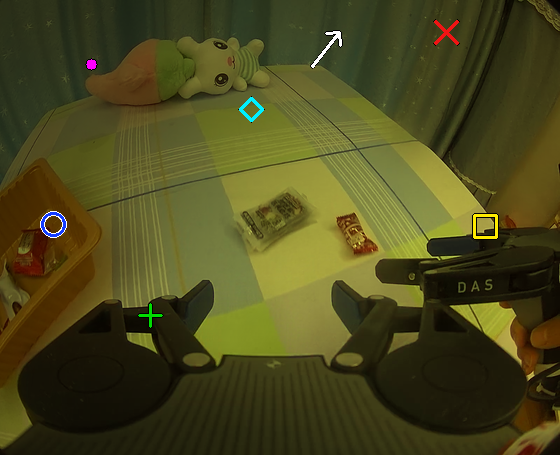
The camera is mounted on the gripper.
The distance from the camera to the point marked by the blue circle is 0.255 m.
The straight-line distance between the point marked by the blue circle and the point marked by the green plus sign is 0.302 m.
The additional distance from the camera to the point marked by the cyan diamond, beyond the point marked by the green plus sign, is 0.360 m.
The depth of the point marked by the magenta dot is 0.470 m.
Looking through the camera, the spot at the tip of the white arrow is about 0.687 m away.
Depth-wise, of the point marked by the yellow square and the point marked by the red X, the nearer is the point marked by the yellow square.
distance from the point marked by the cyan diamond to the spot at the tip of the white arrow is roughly 0.557 m
